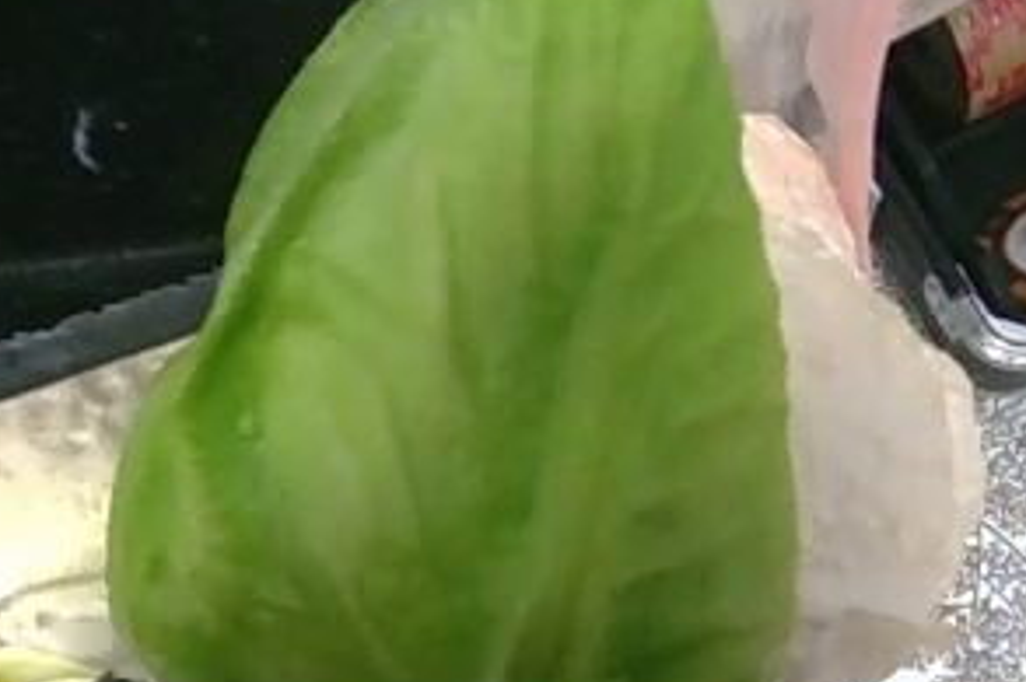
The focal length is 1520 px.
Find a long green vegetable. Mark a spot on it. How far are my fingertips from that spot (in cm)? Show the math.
Where the fingertips would meet: pixel (426, 658), depth ~ 14.9 cm
Long green vegetable: pixel (456, 526), depth ~ 9.1 cm
Forward = object depth - fingertip depth = 9.1 - 14.9 = -5.8 cm
Right of the fingertips ~ 0.2 cm
Down from the fingertips ~ -1.5 cm
Total distance = sqrt(forward**2 + right**2 + down**2) = sqrt((-5.8)**2 + 0.2**2 + (-1.5)**2) = 6.0 cm
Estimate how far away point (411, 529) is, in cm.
9.1
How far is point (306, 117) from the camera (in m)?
0.09
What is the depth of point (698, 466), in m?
0.09
